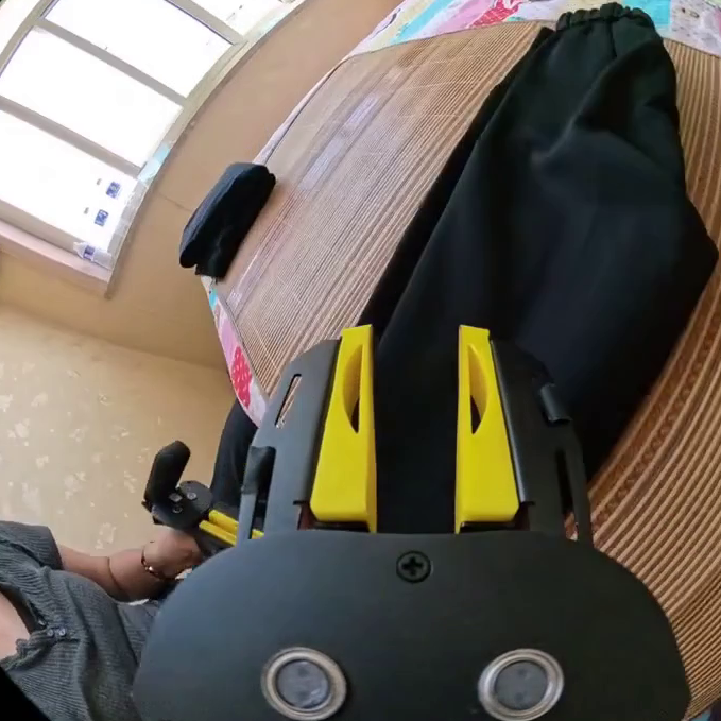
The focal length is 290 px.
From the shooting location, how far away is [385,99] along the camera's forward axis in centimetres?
45.6

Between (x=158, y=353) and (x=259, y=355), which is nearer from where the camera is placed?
(x=259, y=355)

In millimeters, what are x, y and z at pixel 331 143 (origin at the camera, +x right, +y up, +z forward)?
(-80, 461, 538)

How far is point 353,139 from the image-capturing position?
486 mm

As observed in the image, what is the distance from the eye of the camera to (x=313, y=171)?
0.552 m

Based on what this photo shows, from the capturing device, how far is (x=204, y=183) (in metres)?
1.181

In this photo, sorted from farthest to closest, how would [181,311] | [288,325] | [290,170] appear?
1. [181,311]
2. [290,170]
3. [288,325]

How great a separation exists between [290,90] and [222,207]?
101.3 cm

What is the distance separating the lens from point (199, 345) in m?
1.634

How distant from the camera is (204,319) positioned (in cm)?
156.4

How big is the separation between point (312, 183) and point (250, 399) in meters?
0.428

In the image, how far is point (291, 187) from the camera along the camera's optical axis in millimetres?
600

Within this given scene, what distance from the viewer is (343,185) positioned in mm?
456

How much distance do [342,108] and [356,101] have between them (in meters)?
0.047

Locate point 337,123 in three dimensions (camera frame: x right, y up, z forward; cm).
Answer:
(-7.8, 54.3, 55.8)

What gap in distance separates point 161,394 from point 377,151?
1.484m

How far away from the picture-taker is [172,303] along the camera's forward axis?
1.432 metres

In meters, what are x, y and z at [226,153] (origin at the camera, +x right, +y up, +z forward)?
(-0.683, 0.953, 1.145)

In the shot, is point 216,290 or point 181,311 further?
point 181,311

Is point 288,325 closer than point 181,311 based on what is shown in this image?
Yes

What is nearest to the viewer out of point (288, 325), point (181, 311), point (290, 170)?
point (288, 325)

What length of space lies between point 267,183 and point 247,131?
2.840ft

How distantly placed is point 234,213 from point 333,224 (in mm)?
378
